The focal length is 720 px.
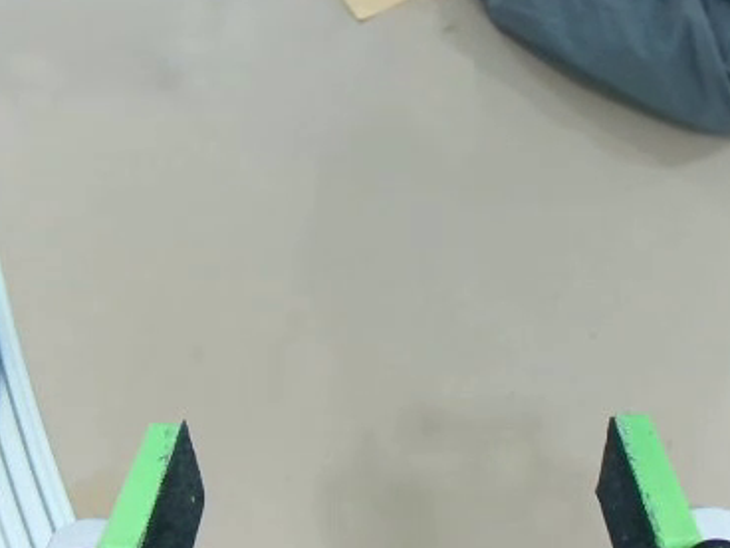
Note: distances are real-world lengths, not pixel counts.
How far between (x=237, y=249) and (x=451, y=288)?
15.5 centimetres

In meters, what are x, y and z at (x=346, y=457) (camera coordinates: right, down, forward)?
(-0.013, 0.120, 0.462)

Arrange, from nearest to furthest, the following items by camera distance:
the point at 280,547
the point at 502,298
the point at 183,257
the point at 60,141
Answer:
the point at 280,547, the point at 502,298, the point at 183,257, the point at 60,141

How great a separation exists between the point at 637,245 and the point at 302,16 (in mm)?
322

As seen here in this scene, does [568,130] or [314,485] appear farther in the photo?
[568,130]

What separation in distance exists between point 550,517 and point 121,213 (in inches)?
14.89

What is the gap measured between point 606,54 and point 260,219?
0.274 meters

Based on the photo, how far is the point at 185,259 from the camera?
1.690 ft

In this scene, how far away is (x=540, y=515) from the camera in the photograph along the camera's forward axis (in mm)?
436

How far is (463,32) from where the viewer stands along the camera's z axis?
0.545 m

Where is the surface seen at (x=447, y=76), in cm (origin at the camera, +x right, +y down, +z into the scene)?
(6.2, -15.1, 53.5)

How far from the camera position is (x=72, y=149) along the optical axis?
21.85 inches

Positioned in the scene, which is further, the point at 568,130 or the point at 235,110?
the point at 235,110

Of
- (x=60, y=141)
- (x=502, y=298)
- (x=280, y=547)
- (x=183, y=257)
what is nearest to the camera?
(x=280, y=547)

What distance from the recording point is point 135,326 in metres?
0.505

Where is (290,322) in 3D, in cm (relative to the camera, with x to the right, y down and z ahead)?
(-5.1, 3.3, 49.2)

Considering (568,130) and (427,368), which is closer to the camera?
(427,368)

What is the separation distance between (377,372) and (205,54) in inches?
11.69

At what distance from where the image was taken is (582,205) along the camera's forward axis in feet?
1.617

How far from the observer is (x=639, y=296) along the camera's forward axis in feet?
1.539

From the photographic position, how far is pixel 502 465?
0.449m

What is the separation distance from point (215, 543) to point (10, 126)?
38.9 cm

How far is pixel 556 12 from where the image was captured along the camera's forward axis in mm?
482
